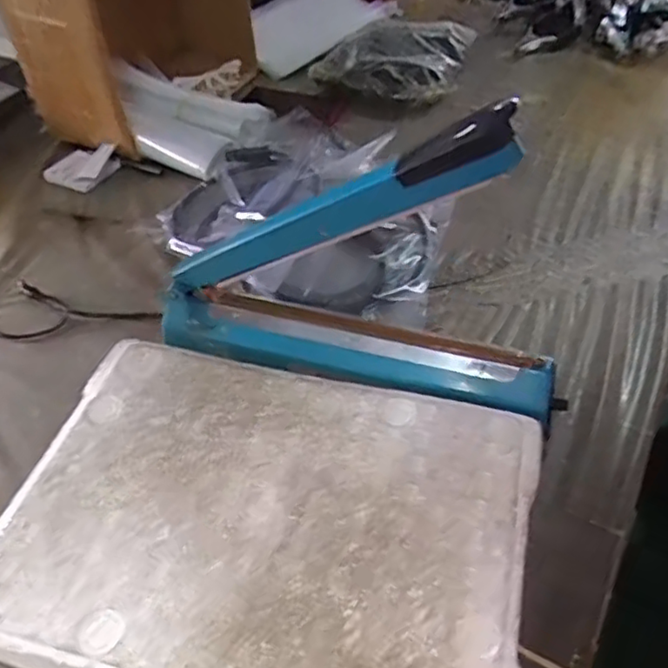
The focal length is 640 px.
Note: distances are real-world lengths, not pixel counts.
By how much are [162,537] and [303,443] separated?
13.3cm

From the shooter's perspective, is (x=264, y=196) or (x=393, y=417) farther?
(x=264, y=196)

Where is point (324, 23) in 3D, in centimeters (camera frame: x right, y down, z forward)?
(-1.8, -64.2, 134.5)

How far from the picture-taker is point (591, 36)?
1.25 m

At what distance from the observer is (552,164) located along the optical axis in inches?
39.49

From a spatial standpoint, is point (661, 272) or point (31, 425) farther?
point (661, 272)

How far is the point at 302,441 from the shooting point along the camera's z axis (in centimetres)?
54.5

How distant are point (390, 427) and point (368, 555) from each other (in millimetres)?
114

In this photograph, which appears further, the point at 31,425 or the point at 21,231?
the point at 21,231

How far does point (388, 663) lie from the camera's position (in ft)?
1.38

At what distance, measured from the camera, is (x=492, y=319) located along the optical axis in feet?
2.40

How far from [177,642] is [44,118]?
0.85 meters

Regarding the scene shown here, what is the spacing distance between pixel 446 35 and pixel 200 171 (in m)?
0.57

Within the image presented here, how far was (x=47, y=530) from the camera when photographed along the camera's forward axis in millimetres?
495

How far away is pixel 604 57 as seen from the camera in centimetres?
120.4

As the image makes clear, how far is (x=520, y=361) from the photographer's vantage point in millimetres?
568

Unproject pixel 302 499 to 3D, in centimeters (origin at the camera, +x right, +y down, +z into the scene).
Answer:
(-2.5, 13.1, 50.8)

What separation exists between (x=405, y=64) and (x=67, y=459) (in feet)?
2.84

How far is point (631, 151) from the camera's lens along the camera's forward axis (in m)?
1.01

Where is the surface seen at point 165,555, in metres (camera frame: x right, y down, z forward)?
(-0.125, 0.164, 0.479)

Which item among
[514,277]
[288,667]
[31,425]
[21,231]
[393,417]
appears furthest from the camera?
[21,231]

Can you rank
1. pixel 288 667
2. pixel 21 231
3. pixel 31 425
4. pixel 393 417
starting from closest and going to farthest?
pixel 288 667
pixel 393 417
pixel 31 425
pixel 21 231

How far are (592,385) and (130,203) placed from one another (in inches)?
25.72
